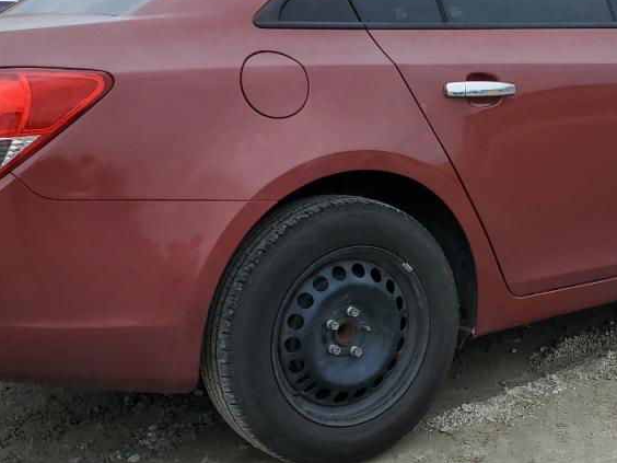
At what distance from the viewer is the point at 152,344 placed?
2689mm

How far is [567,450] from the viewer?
119 inches

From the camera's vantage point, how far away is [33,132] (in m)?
2.56

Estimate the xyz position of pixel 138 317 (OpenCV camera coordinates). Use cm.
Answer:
(-40, 20, 266)

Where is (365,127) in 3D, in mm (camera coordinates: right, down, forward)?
(150, -271, 2828)

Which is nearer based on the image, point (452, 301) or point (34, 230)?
point (34, 230)

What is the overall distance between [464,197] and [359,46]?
0.51m

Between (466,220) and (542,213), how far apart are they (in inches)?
11.4

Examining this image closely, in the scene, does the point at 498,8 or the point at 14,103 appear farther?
the point at 498,8

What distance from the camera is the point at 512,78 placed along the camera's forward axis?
3078 millimetres

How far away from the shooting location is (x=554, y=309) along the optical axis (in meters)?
3.31

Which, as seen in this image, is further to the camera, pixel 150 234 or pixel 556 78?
pixel 556 78

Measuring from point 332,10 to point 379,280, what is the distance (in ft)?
2.43

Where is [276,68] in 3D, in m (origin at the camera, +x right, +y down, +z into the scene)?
(-0.08, -0.41, 2.76)

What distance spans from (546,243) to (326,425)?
877 millimetres

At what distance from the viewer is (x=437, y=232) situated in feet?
10.2

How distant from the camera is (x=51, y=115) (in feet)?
8.42

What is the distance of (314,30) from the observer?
2878 millimetres

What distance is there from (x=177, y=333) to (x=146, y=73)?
2.06 feet

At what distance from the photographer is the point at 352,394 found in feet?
9.70

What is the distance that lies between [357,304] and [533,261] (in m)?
0.63
